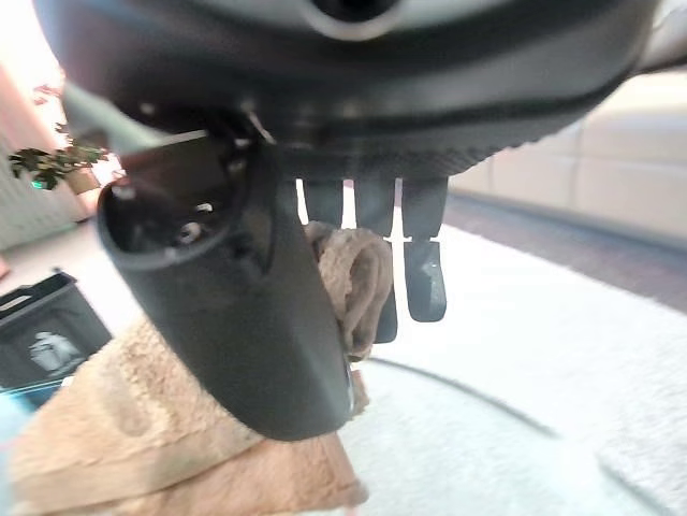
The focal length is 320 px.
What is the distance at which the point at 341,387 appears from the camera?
8.9 cm

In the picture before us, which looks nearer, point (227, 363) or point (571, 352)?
point (227, 363)

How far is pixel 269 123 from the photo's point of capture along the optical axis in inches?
2.09

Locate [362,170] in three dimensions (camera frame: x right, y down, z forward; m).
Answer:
(0.004, -0.022, 0.073)

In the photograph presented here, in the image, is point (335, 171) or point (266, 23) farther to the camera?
point (335, 171)

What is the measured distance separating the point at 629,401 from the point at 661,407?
0.037m

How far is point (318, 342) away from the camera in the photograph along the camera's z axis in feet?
0.250

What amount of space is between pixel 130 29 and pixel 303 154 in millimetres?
30

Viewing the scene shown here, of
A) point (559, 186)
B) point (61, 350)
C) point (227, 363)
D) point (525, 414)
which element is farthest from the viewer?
point (559, 186)

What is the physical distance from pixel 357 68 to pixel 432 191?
0.064m

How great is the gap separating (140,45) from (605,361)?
70.8 centimetres

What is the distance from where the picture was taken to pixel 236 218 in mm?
55

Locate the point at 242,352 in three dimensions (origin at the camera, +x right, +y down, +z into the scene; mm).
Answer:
(-21, 18, 67)

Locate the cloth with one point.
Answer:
[129, 429]

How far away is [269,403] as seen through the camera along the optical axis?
0.078 meters

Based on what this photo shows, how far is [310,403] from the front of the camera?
0.083 m

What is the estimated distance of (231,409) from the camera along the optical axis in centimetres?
7.8

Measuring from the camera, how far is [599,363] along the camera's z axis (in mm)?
540
